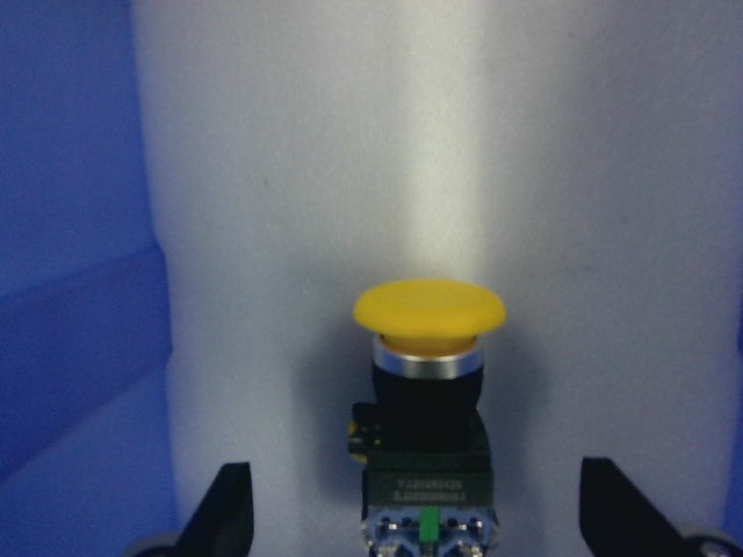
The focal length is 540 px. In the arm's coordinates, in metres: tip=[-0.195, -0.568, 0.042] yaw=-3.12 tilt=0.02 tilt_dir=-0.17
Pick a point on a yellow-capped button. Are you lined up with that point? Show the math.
Yellow-capped button: at (424, 318)
Where the gripper would land: (413, 472)
Gap right in the picture ~ 0.002 m
Gap up in the picture ~ 0.050 m
Picture right, in the arm's axes = (cos(yaw), sin(yaw)) = (cos(-3.12), sin(-3.12)) = (-1.000, -0.022)
Picture up, in the arm's axes = (-sin(yaw), cos(yaw)) = (0.022, -1.000)
Move = gap right * picture right + gap up * picture up = 0.002 * (-1.000, -0.022) + 0.050 * (0.022, -1.000) = (-0.001, -0.050) m
Goal = tip + move = (-0.195, -0.568) + (-0.001, -0.050) = (-0.196, -0.618) m
Length of the move = sqrt((-0.001)**2 + (-0.050)**2) = 0.050 m
Lined up (within 0.02 m)? 0.050 >= 0.02, so no
